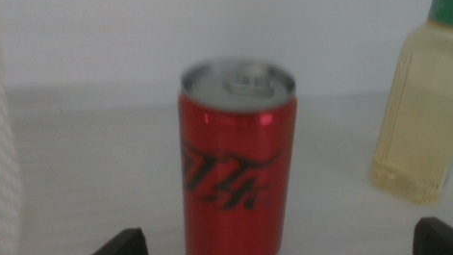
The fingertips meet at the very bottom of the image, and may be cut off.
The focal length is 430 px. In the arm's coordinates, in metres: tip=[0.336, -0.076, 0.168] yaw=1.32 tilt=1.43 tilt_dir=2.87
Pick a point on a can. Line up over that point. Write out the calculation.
Can: pixel (238, 188)
Spot straight below the gripper: below the image
Error right in the image ≈ -0.015 m
Error up in the image ≈ 0.080 m
Image right, in the arm's axes = (cos(yaw), sin(yaw)) = (cos(1.32), sin(1.32)) = (0.248, 0.969)
Image up, in the arm's axes = (-sin(yaw), cos(yaw)) = (-0.969, 0.248)
Move = error right * image right + error up * image up = -0.015 * (0.248, 0.969) + 0.080 * (-0.969, 0.248) = (-0.081, 0.005) m
Goal = tip + move = (0.336, -0.076) + (-0.081, 0.005) = (0.255, -0.071) m
Length of the move = sqrt((-0.081)^2 + 0.005^2) = 0.081 m
Already lined up (within 0.02 m)? 0.081 >= 0.02, so no
